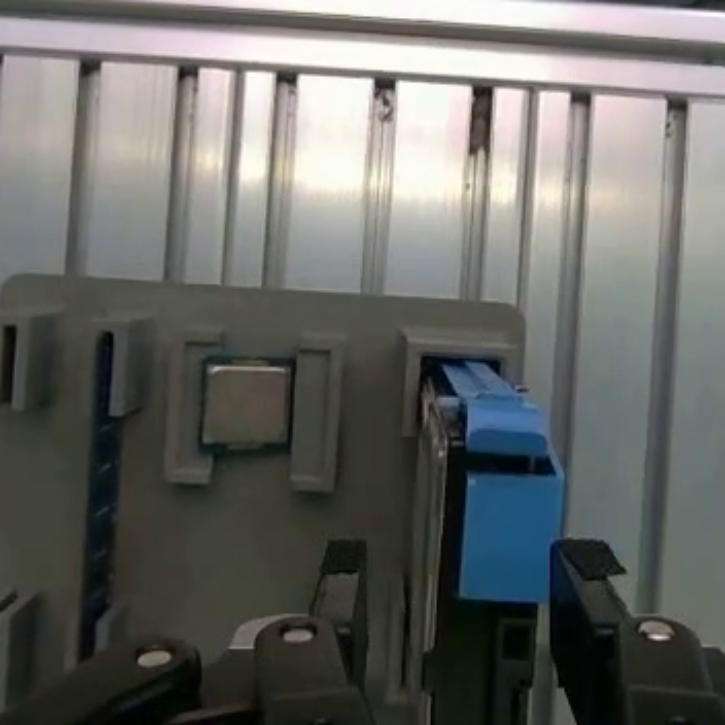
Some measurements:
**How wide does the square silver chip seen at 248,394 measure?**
roughly 3.2 centimeters

